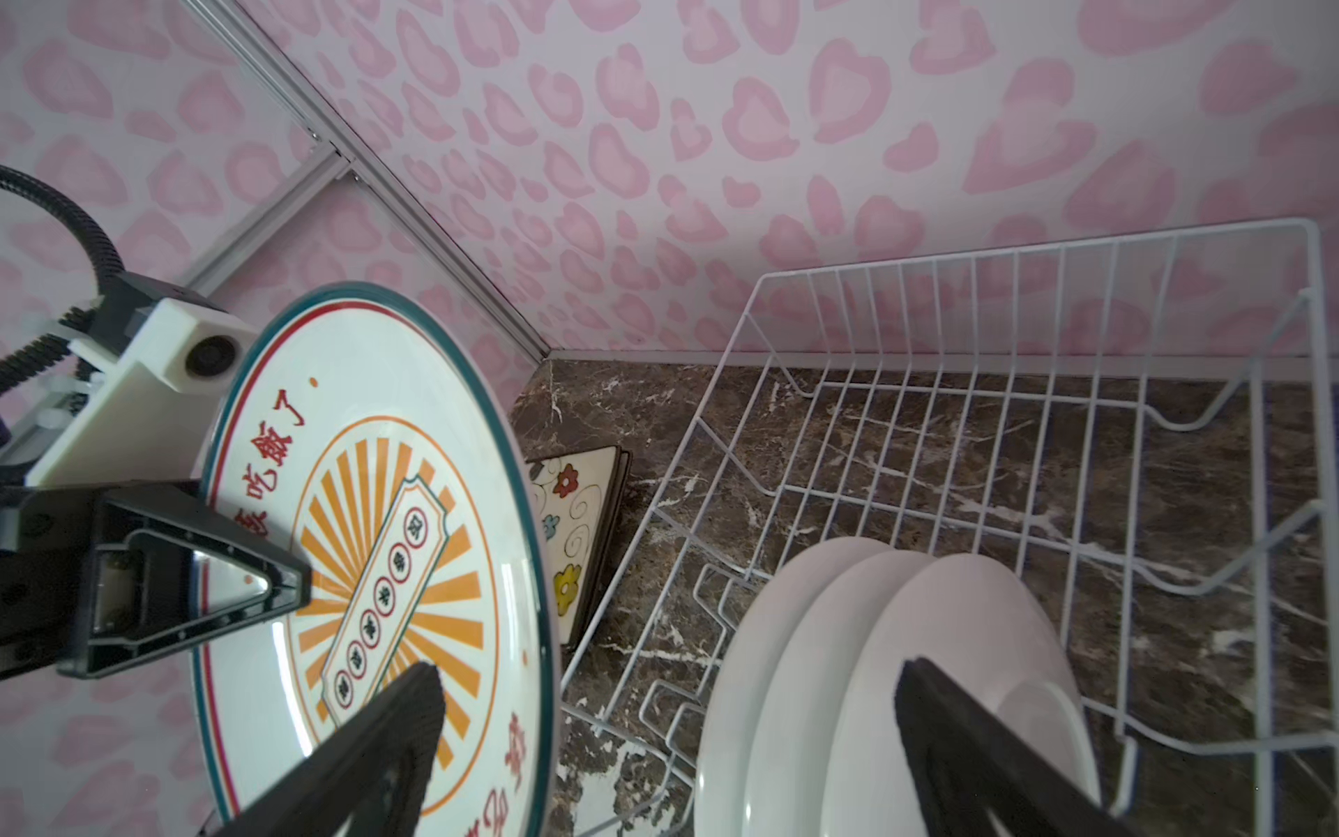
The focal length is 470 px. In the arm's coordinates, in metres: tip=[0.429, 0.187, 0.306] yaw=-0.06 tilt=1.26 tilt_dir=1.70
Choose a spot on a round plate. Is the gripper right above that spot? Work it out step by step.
Round plate: at (365, 460)
Where the gripper would land: (829, 774)
Gap right in the image ≈ -0.110 m
Gap up in the image ≈ 0.077 m
Image right, in the arm's axes = (cos(yaw), sin(yaw)) = (cos(-0.06), sin(-0.06)) = (0.998, -0.060)
Image up, in the arm's axes = (-sin(yaw), cos(yaw)) = (0.060, 0.998)
Move = gap right × image right + gap up × image up = -0.110 × (0.998, -0.060) + 0.077 × (0.060, 0.998) = (-0.105, 0.083) m
Target = tip + move = (0.429, 0.187) + (-0.105, 0.083) = (0.324, 0.270) m
Length of the move = √((-0.105)² + 0.083²) = 0.134 m
Lined up (within 0.02 m)? 0.134 ≥ 0.02, so no
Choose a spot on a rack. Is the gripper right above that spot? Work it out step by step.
Rack: at (941, 423)
Where the gripper would land: (829, 774)
Gap right in the image ≈ 0.106 m
Gap up in the image ≈ 0.251 m
Image right, in the arm's axes = (cos(yaw), sin(yaw)) = (cos(-0.06), sin(-0.06)) = (0.998, -0.060)
Image up, in the arm's axes = (-sin(yaw), cos(yaw)) = (0.060, 0.998)
Move = gap right × image right + gap up × image up = 0.106 × (0.998, -0.060) + 0.251 × (0.060, 0.998) = (0.121, 0.244) m
Target = tip + move = (0.429, 0.187) + (0.121, 0.244) = (0.550, 0.431) m
Length of the move = √(0.121² + 0.244²) = 0.272 m
Lined up (within 0.02 m)? 0.272 ≥ 0.02, so no
